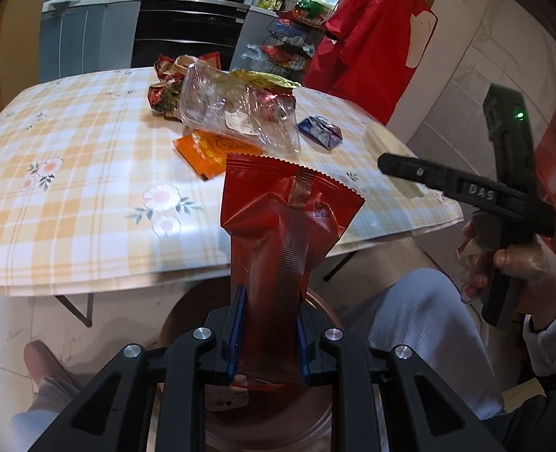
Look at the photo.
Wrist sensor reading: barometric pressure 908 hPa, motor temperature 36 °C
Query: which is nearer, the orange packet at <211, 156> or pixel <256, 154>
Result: orange packet at <211, 156>
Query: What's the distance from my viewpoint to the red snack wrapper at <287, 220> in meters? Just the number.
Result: 0.102
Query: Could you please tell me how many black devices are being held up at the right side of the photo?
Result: One
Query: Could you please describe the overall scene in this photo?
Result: A gripper holds a crumpled, shiny wrapper above a round, dark container on a tiled floor. Behind it is a table with a checked floral cloth and several packets on it. At the right, a seated person holds a black device.
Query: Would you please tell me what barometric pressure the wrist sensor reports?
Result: 908 hPa
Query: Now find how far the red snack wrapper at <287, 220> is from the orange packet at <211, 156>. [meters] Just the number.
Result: 0.202
